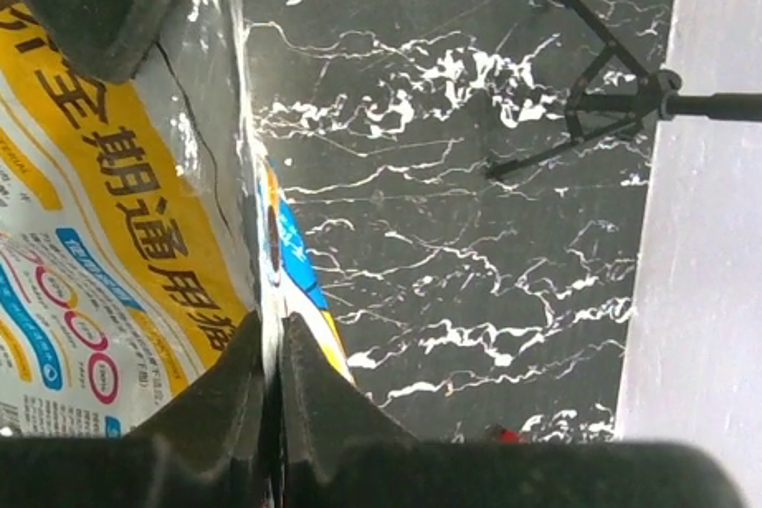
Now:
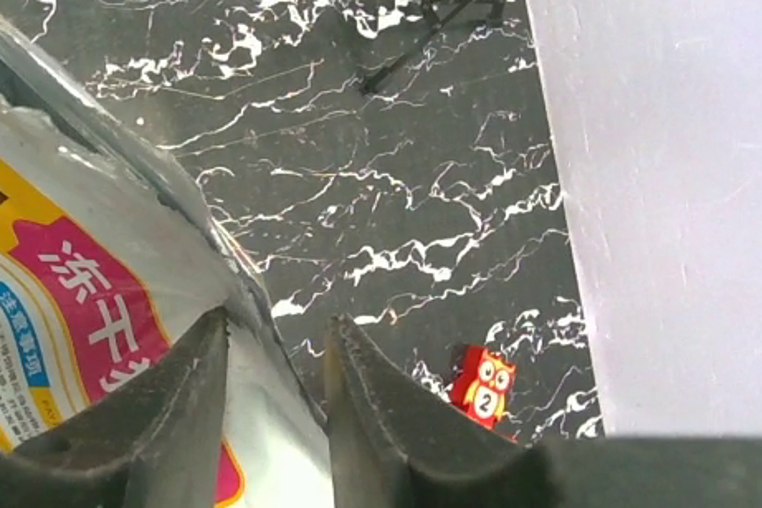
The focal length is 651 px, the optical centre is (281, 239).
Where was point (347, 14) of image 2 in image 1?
[496, 100]
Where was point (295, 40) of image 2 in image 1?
[443, 115]
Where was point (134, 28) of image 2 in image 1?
[308, 74]
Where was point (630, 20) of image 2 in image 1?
[756, 175]
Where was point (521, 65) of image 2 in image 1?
[634, 181]
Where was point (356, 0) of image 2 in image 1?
[507, 89]
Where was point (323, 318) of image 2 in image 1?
[389, 376]
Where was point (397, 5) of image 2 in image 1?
[542, 101]
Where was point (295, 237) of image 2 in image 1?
[388, 297]
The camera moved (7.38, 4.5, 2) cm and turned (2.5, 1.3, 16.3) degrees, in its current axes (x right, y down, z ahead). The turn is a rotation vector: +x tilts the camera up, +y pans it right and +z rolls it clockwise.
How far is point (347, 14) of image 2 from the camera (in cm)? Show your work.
In image 1: (496, 100)
Lens distortion: small
Corrected for the turn = (496, 100) rotated by (-2.5, -1.3, -16.3) degrees = (435, 78)
Parallax in x = 435 − 347 = 88 px
Pixels from centre = 435 − 281 = 154 px
Depth = (focal length × move right − pixels from centre × move ahead) / parallax = (651 × 7.38 − 154 × 2) / 88 = (4804.38 − 308) / 88 = 4496.38 / 88 = 51.1 cm
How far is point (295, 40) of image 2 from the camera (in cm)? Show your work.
In image 1: (443, 115)
Lens distortion: small
Corrected for the turn = (443, 115) rotated by (-2.5, -1.3, -16.3) degrees = (390, 107)
Parallax in x = 390 − 295 = 95 px
Pixels from centre = 390 − 281 = 109 px
Depth = (focal length × move right − pixels from centre × move ahead) / parallax = (651 × 7.38 − 109 × 2) / 95 = (4804.38 − 218) / 95 = 4586.38 / 95 = 48.3 cm
